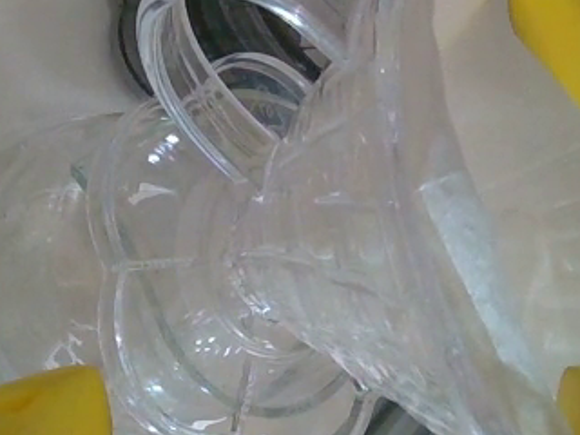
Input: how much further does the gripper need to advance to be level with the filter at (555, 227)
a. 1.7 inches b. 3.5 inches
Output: a
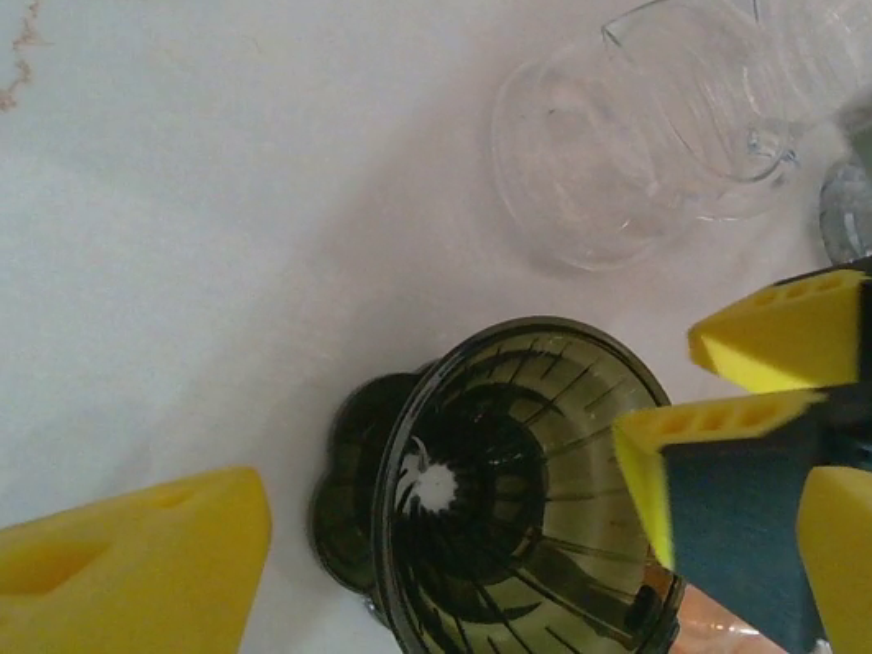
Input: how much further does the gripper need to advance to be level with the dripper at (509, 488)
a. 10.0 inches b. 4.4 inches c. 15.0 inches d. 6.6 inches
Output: b
